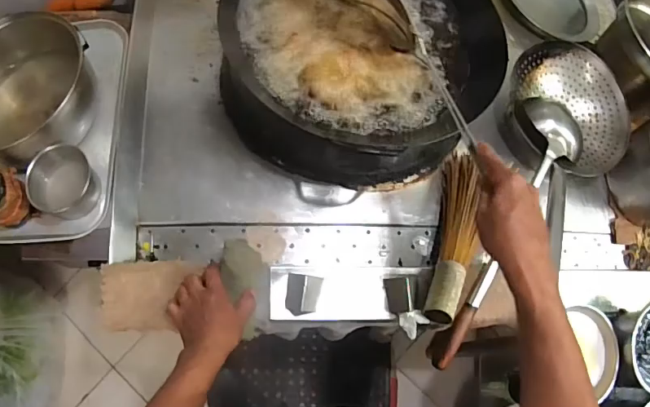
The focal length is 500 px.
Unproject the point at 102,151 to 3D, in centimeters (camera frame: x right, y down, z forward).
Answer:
(-39.0, -10.2, 82.6)

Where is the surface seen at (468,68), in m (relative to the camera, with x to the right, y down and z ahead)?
(0.232, -0.220, 0.765)

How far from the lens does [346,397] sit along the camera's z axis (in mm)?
1345

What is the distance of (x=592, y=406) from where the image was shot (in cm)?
40.1

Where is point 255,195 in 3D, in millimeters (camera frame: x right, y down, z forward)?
(-113, -13, 812)

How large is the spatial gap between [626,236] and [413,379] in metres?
0.818

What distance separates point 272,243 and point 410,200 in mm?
243

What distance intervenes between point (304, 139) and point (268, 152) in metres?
0.100

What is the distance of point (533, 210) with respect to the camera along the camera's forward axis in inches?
18.09

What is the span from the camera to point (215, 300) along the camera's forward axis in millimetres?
653

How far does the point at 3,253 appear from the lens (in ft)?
4.206

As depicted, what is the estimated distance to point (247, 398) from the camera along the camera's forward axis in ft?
4.424

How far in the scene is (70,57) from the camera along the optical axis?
0.841m

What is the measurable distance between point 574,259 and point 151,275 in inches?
29.17

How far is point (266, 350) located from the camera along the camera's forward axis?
1.381m

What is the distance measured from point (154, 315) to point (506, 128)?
69.3 cm

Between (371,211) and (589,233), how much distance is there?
0.432m

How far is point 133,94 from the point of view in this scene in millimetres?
821
